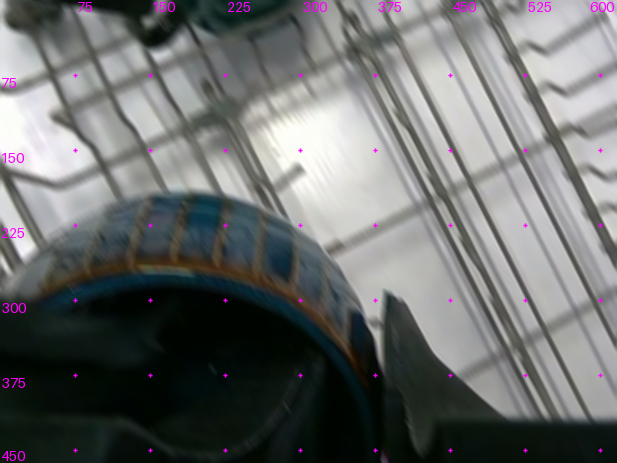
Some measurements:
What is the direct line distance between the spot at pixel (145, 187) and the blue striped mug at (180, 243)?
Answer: 32.5cm
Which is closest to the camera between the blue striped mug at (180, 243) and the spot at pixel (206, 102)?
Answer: the blue striped mug at (180, 243)
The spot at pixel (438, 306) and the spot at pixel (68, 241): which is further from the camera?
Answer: the spot at pixel (438, 306)
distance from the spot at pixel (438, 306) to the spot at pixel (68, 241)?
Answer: 33.6cm
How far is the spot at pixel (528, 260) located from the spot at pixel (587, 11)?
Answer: 18.0cm
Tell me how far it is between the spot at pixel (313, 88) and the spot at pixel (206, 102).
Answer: 7.1cm
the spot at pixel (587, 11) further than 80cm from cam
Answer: no
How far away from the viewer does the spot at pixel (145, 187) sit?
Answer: 42.2cm
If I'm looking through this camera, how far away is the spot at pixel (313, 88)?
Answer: 42.7cm
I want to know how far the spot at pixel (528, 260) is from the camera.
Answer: 41.0cm
